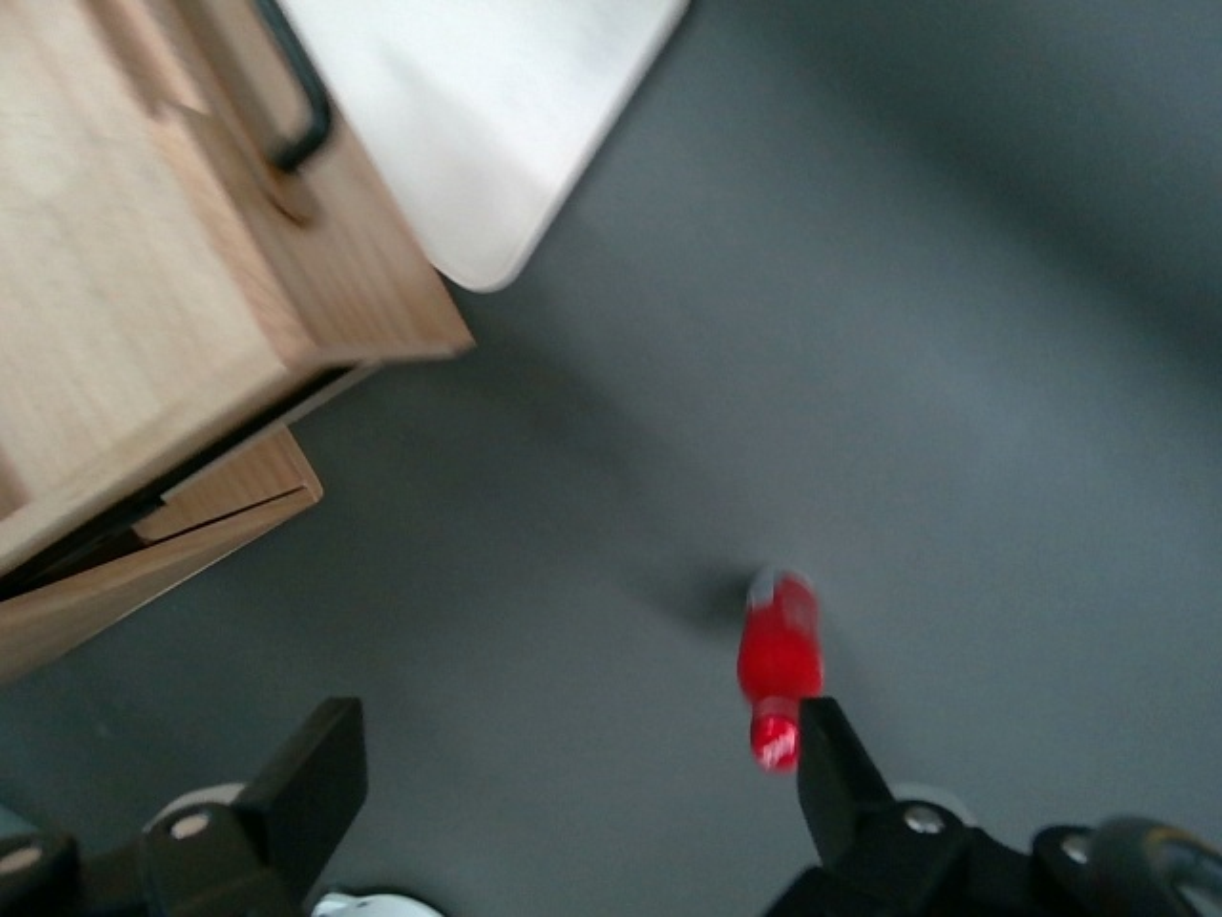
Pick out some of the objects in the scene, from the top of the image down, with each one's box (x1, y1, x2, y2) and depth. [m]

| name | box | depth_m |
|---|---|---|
| white board | [284, 0, 687, 290] | 0.523 |
| red bottle | [737, 571, 823, 772] | 0.425 |

